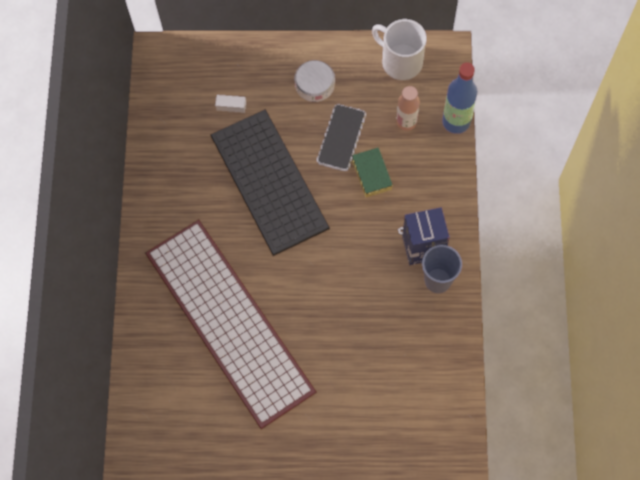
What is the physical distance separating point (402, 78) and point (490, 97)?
100.4 cm

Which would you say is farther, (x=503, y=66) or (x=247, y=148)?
(x=503, y=66)

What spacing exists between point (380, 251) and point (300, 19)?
0.909 m

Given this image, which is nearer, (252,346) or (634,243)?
(252,346)

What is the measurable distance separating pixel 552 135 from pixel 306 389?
1.460m

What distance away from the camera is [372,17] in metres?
3.106

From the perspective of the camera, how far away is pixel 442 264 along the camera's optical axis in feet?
7.907

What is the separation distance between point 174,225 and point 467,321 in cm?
62.8

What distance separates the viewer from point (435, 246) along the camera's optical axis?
92.08 inches

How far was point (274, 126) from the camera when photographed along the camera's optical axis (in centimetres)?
253.5

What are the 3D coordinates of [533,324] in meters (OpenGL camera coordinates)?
(0.582, -0.230, -3.291)

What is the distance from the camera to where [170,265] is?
2.432 metres

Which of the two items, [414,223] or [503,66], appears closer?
[414,223]

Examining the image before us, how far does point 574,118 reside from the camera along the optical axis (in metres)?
3.497

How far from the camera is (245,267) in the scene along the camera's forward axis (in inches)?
96.28

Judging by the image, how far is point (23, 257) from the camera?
338.2 cm

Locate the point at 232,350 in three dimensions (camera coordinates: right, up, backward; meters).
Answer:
(-0.172, -0.217, -2.373)

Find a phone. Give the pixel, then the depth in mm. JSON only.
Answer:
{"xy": [341, 137], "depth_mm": 2530}

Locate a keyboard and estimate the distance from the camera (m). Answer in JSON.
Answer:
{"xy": [230, 324], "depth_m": 2.388}
